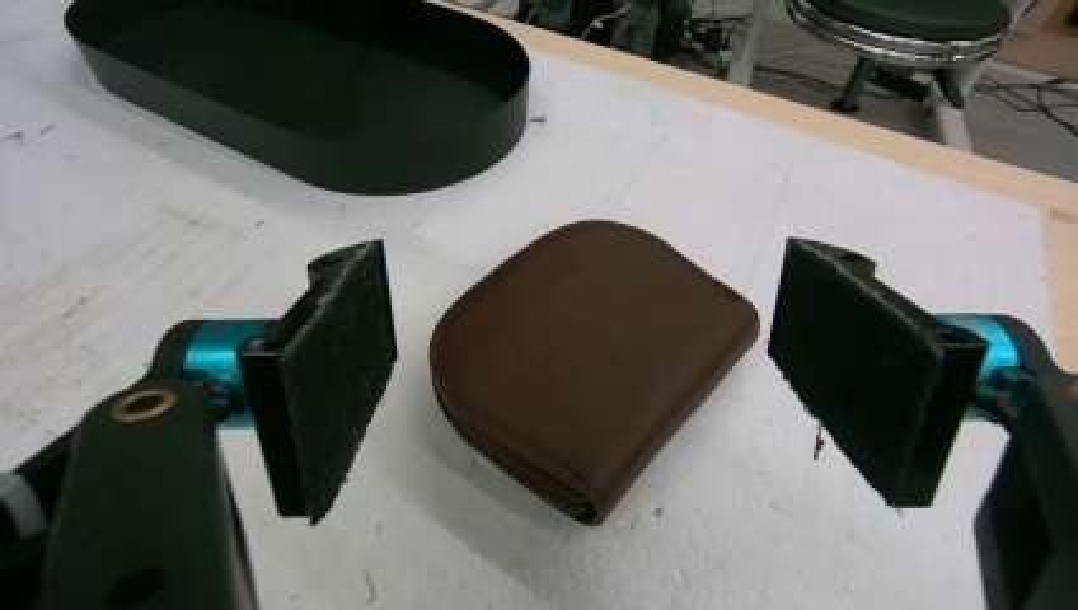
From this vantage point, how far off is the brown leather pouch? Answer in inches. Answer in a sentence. From the viewpoint of this photo, the brown leather pouch is 7.2 inches away.
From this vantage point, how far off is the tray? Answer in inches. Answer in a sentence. From the viewpoint of this photo, the tray is 13.1 inches away.
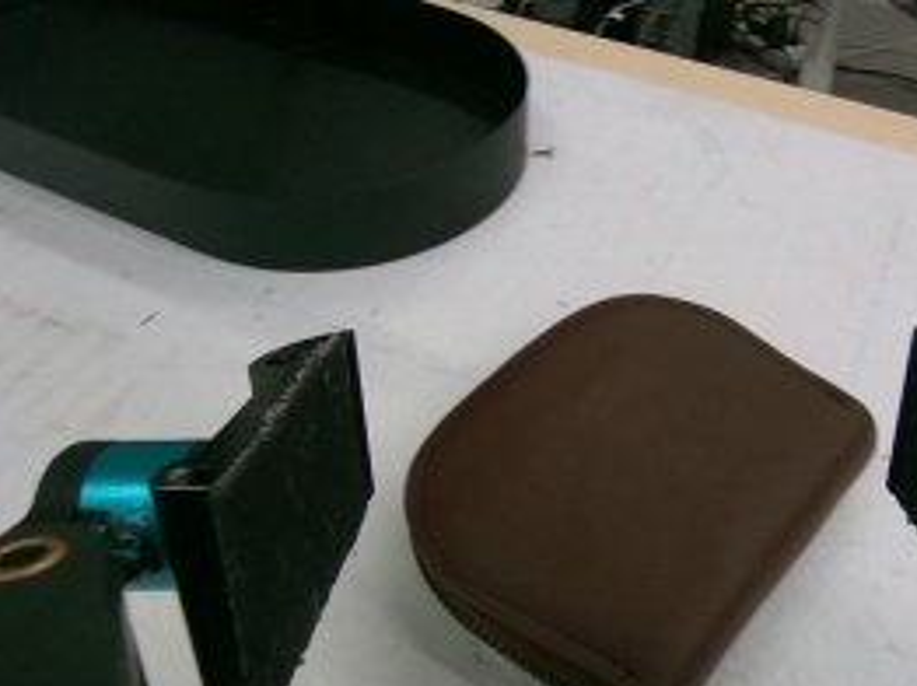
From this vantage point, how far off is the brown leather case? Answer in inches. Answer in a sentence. From the viewpoint of this photo, the brown leather case is 6.8 inches away.
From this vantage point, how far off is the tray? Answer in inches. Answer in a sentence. From the viewpoint of this photo, the tray is 12.4 inches away.
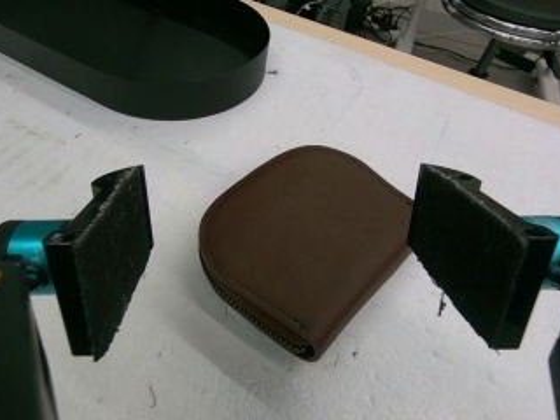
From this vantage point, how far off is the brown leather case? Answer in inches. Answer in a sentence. From the viewpoint of this photo, the brown leather case is 7.0 inches away.
